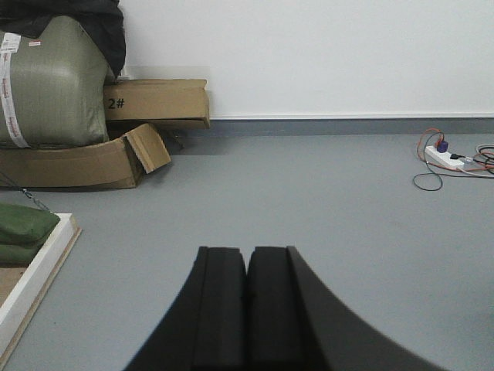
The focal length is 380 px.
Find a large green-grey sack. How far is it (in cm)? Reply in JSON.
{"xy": [59, 73], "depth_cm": 160.6}
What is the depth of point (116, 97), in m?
1.893
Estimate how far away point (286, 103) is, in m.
2.189
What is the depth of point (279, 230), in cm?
154.1
